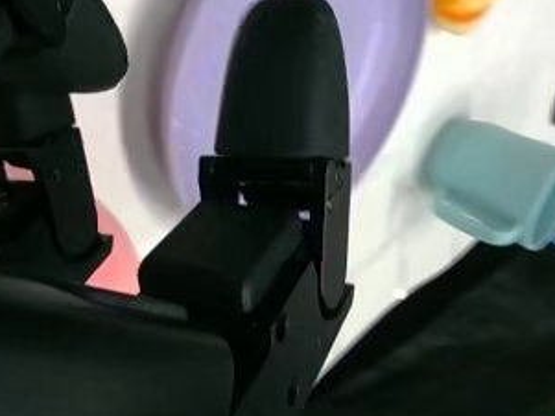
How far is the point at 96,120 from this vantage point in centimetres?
31.9

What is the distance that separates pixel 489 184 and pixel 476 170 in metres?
0.01

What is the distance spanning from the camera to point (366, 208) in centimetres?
54.2

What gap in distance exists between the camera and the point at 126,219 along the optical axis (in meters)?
0.36

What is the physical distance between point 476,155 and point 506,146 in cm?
2.2

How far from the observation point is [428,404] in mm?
970

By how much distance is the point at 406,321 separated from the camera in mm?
1052

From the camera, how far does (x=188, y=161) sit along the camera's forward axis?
0.35 meters

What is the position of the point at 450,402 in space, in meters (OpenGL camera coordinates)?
(0.227, -0.255, -0.976)

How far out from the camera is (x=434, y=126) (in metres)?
0.56

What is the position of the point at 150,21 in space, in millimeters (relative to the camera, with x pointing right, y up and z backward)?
(-56, 83, -316)

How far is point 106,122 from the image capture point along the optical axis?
322 mm

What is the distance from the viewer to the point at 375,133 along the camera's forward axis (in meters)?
0.45

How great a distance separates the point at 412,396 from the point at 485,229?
505mm

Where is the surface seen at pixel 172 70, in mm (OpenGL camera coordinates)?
(-48, 62, -326)
